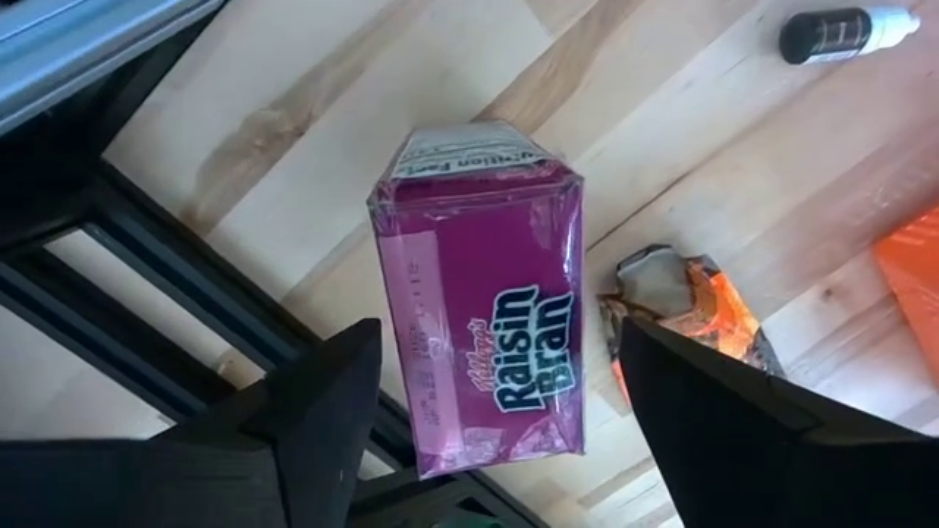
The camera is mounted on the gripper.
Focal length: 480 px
x, y, z in centimetres of the crumpled orange packet relative to the camera (x right, y down, z forward)? -> [9.4, 2.3, 20.2]
